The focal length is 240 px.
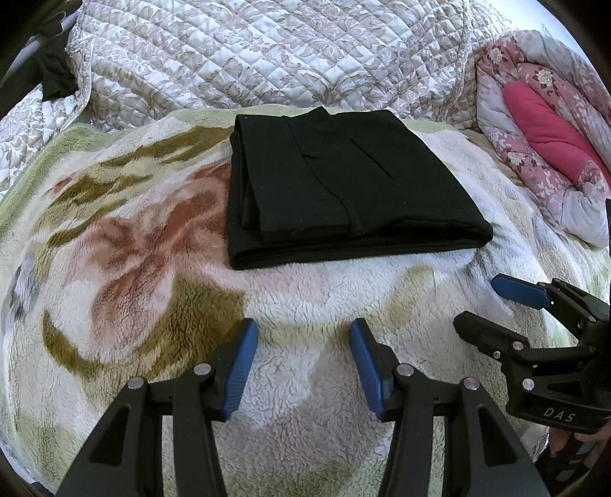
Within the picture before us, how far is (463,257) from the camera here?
0.159 metres

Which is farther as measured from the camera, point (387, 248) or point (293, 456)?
point (387, 248)

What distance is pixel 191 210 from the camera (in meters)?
0.165

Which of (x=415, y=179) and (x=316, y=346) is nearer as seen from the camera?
(x=316, y=346)

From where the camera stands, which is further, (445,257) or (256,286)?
(445,257)

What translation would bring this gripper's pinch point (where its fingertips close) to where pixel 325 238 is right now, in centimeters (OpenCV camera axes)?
(1.4, -4.8, 0.1)

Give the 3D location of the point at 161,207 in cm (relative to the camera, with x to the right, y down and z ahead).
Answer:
(-12.6, -5.0, 18.0)

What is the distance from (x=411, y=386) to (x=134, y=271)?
183 millimetres

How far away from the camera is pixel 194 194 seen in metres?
0.178

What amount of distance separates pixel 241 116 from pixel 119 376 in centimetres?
23.6

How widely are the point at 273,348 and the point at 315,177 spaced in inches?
4.47

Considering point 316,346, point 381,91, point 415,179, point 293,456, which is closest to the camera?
point 293,456

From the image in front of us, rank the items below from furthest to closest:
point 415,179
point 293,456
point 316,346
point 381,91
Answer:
point 381,91 > point 415,179 > point 316,346 > point 293,456

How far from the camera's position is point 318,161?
174 mm

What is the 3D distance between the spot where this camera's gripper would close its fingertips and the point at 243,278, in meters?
0.042

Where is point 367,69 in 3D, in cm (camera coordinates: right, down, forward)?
(11.5, -34.1, 29.7)

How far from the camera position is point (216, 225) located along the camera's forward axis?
15.4cm

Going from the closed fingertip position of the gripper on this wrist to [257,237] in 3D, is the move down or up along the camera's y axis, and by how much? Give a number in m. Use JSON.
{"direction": "up", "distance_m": 0.049}

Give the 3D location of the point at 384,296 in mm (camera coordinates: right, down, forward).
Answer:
(49, 20, 131)

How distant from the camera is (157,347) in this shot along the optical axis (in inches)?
4.22

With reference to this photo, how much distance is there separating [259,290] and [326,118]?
0.217 metres

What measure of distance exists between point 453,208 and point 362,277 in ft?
0.316

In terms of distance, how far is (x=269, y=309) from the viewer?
123 mm

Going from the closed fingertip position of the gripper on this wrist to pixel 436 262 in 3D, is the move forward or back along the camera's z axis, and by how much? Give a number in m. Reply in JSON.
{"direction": "forward", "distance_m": 0.020}

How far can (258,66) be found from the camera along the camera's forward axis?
0.926ft

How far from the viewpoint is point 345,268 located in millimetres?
142

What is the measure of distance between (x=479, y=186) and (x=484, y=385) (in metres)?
0.258
